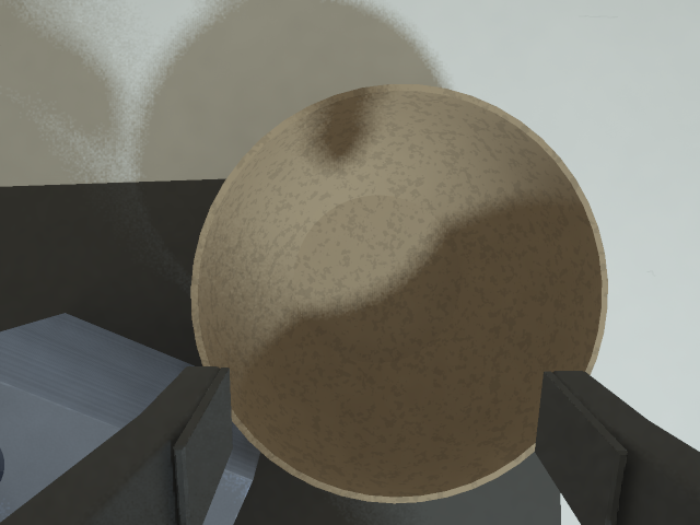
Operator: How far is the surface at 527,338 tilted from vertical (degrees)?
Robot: roughly 17 deg
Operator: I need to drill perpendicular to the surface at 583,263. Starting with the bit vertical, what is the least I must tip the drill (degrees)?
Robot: roughly 88 deg
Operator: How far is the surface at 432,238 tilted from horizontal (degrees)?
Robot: roughly 0 deg
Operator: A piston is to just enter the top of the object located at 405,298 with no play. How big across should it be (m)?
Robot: roughly 0.138 m
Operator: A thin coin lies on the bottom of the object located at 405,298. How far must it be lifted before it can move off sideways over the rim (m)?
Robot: roughly 0.072 m
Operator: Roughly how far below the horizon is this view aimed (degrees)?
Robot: roughly 85 deg
